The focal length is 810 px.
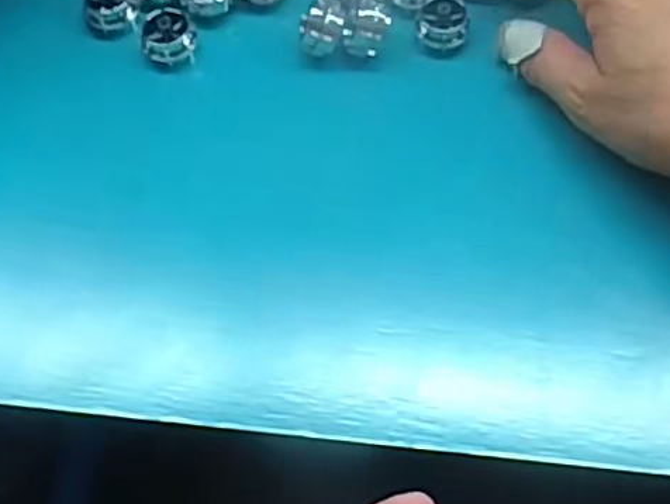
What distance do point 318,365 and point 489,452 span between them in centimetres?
6.9

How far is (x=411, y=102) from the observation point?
357 millimetres

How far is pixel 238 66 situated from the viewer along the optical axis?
378mm

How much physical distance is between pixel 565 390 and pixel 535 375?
0.038ft

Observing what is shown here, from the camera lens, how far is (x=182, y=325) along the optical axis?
1.030 feet

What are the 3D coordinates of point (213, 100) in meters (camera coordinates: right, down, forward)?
(-0.055, -0.068, 0.373)

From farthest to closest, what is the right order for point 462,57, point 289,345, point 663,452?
point 462,57 > point 289,345 > point 663,452

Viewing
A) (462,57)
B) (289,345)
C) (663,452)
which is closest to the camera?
(663,452)

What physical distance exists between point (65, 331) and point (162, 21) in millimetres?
144

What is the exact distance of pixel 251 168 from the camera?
1.171ft

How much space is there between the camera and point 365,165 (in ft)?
1.15

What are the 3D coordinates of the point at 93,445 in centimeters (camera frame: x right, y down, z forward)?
(-13.1, 10.5, 44.0)

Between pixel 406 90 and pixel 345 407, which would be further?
pixel 406 90

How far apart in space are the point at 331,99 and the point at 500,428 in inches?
6.58

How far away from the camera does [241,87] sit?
0.37 metres

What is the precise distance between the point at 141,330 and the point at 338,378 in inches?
3.12

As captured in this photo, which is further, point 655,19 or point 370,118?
point 370,118

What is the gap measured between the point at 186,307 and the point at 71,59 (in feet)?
0.46

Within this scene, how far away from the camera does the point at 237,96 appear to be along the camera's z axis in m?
0.37

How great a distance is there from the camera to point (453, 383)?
0.947ft

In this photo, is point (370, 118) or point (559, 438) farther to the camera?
point (370, 118)

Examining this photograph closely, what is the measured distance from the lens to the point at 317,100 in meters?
0.37

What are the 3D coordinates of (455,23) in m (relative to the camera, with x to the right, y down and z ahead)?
(0.053, -0.100, 0.359)
